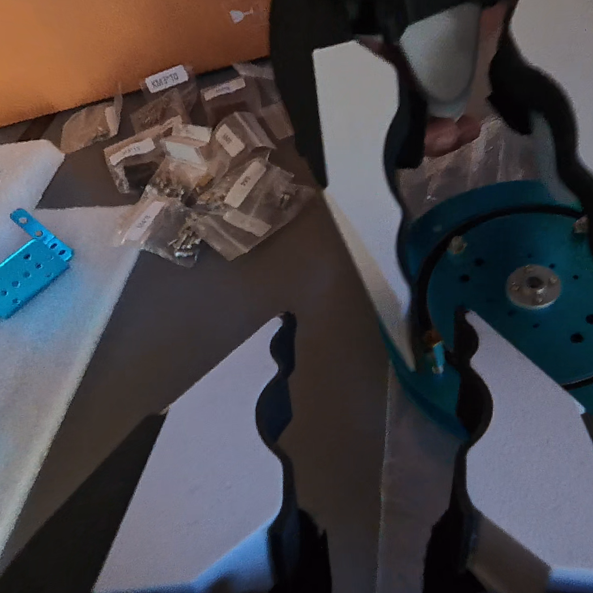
**Tell me: the open orange box near (72, 8) or the blue round turntable disc near (495, 261), which is nearer the camera?**
blue round turntable disc

**How far apart, point to point, are the small brass standoff near (435, 351) and the blue round turntable disc near (495, 261)? [centimetres]**
5.1

**How far off is the spot at (563, 587) from whoever took this picture? [centimetres]**
5.2

**am i right that the spot at (461, 398) is further from camera than the spot at (314, 6)**
No.

**Estimate the true distance between the open orange box near (72, 8) and the spot at (439, 457). [centimetres]**
36.9

**At what distance from the camera does the small brass standoff near (435, 351) appear? [centimetres]**
15.5

**Camera-to-spot at (505, 259) range? [centimetres]**
17.6

